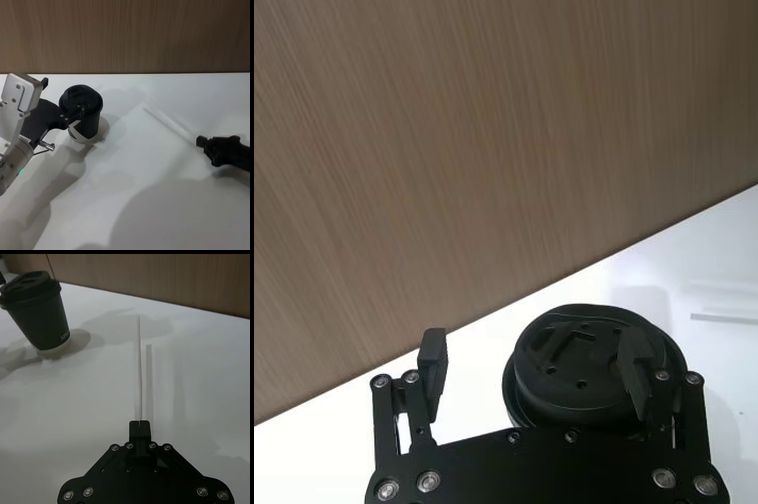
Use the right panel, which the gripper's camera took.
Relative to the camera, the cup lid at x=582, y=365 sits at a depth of 7.7 inches.
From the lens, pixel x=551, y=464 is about 4.7 inches away.
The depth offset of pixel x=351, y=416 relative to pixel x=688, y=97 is -3.5 inches.
